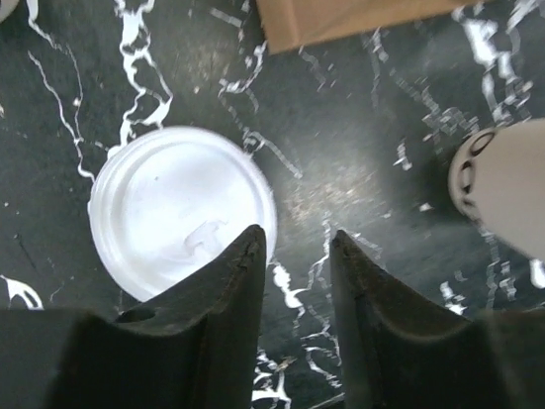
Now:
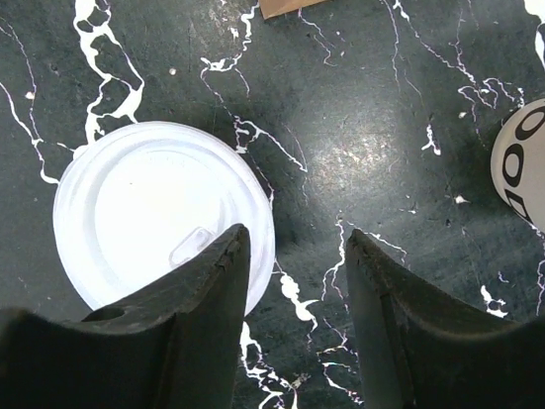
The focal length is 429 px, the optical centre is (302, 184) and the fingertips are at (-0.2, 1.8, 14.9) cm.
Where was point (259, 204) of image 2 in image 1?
[265, 203]
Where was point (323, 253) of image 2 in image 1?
[311, 247]
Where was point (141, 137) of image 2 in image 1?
[171, 139]
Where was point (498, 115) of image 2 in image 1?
[455, 139]
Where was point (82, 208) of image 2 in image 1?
[112, 199]
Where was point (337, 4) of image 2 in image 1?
[329, 46]
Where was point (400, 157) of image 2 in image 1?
[377, 169]
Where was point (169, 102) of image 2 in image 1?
[191, 114]
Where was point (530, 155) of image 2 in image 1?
[479, 169]
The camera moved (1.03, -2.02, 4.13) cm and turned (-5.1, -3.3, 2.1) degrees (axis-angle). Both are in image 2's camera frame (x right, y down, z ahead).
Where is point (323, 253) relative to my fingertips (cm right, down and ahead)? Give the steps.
Same point in image 1: (311, 247)
Lens distortion: small
With the camera's turn undone = (311, 247) rotated by (5.1, 3.3, -2.1) degrees = (337, 208)
Parallax in y = 208 - 253 = -45 px
Pixels from centre = 208 - 184 = 24 px
Depth = (focal length · move down - pixels from centre · move ahead) / parallax = (429 · (-2.02) - 24 · 4.13) / (-45) = (-866.58 - 99.12) / (-45) = -965.7 / (-45) = 21.5 cm
Right of the camera = (x - centre x) · depth / focal length = (323 - 302) · 21.5 / 429 = 1.1 cm
Down from the camera = (y - centre y) · depth / focal length = (253 - 184) · 21.5 / 429 = 3.5 cm
From the fingertips = (right, down, depth) - fingertips = (1.1, 3.5, 21.5) - (-0.2, 1.8, 14.9) = (1.3, 1.7, 6.6) cm
Between the fingers? no
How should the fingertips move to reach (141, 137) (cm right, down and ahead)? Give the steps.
Same point in image 1: (171, 139)
Lens distortion: small
With the camera's turn undone = (171, 139) rotated by (5.1, 3.3, -2.1) degrees = (194, 105)
Parallax in x = 194 - 141 = 53 px
Pixels from centre = 194 - 302 = -108 px
Depth = (focal length · move right - pixels from centre · move ahead) / parallax = (429 · 1.03 - (-108) · 4.13) / 53 = (441.87 - (-446.04)) / 53 = 887.91 / 53 = 16.8 cm
Right of the camera = (x - centre x) · depth / focal length = (141 - 302) · 16.8 / 429 = -6.3 cm
Down from the camera = (y - centre y) · depth / focal length = (137 - 184) · 16.8 / 429 = -1.8 cm
From the fingertips = (right, down, depth) - fingertips = (-6.3, -1.8, 16.8) - (-0.2, 1.8, 14.9) = (-6.1, -3.6, 1.9) cm
Between the fingers? no
